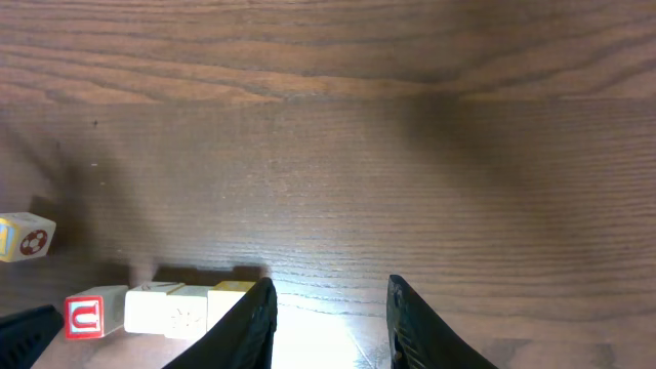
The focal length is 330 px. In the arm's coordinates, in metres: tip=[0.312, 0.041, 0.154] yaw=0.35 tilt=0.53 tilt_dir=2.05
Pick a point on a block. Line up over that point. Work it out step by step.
Block: pixel (26, 229)
Going straight down, the gripper lands at: (341, 247)
Error right in the image ≈ -0.239 m
Error up in the image ≈ 0.012 m
Image right, in the arm's axes = (cos(yaw), sin(yaw)) = (cos(0.35), sin(0.35)) = (0.939, 0.343)
Image up, in the arm's axes = (-sin(yaw), cos(yaw)) = (-0.343, 0.939)
Move = error right × image right + error up × image up = -0.239 × (0.939, 0.343) + 0.012 × (-0.343, 0.939) = (-0.229, -0.071) m
New position = tip + move = (0.312, 0.041) + (-0.229, -0.071) = (0.083, -0.030) m
Distance to move = √((-0.229)² + (-0.071)²) = 0.240 m
Already lined up (within 0.02 m)? 0.240 ≥ 0.02, so no
